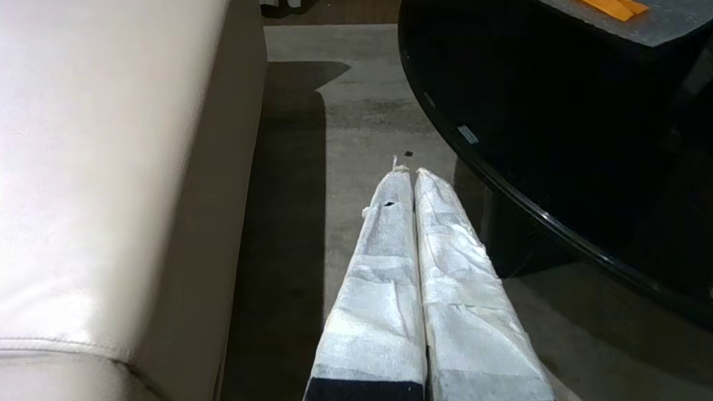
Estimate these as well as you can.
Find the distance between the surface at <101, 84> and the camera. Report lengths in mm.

506 mm from the camera.

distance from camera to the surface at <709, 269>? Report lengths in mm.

Roughly 349 mm.

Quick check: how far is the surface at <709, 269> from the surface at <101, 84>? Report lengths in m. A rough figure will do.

They're about 0.60 m apart.

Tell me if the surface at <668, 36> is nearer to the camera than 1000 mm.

yes

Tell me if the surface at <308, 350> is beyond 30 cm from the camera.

yes

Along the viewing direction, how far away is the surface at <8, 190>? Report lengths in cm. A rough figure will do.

The surface at <8, 190> sits about 41 cm away.

